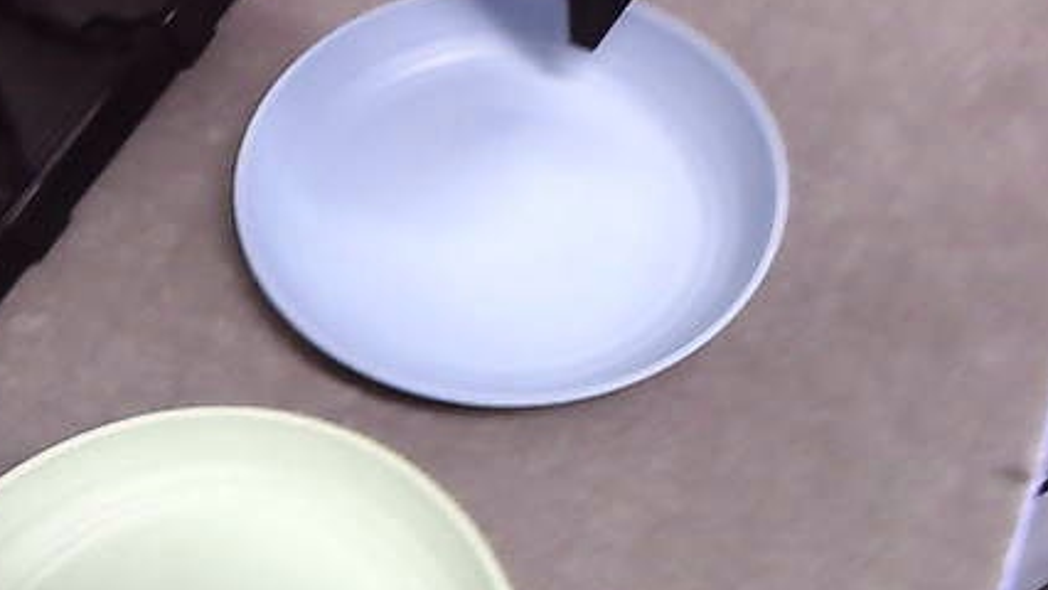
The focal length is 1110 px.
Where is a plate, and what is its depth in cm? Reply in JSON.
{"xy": [503, 217], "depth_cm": 42.9}
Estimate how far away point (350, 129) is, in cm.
45.2
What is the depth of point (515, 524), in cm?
36.9
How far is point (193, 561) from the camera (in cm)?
36.3
